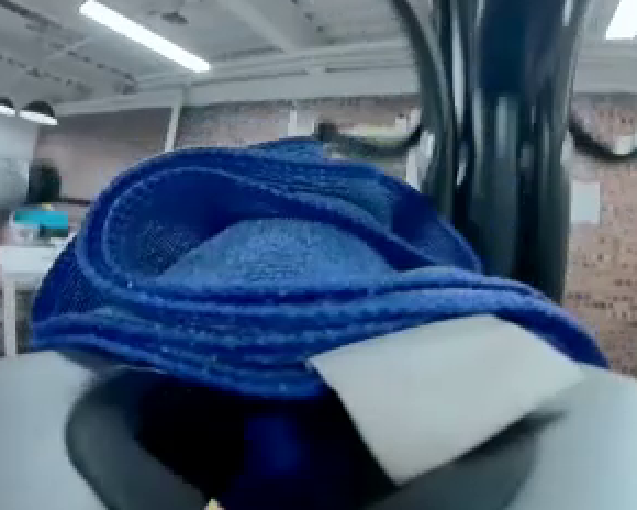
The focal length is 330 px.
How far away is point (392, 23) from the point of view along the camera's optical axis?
2.176 metres

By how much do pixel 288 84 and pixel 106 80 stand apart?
230.4 centimetres

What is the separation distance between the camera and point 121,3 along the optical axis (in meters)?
2.014

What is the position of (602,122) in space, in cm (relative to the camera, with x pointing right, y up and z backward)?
(204.3, 79.4, -181.7)

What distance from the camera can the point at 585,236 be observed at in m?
1.947

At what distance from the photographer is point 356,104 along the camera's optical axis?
261.9 centimetres

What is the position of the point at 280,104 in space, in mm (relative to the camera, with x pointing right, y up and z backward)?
(-374, 1422, -2939)

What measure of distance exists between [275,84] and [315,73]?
0.438 metres

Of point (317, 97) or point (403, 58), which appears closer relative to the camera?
point (403, 58)

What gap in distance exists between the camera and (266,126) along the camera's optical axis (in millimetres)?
3006

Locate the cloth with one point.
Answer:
(273, 258)

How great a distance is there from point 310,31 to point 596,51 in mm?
2191

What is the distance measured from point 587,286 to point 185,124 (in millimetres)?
4062

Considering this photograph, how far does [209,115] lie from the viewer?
3.303m

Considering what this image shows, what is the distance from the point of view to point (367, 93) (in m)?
2.531

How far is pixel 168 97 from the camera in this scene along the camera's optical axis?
3290 millimetres
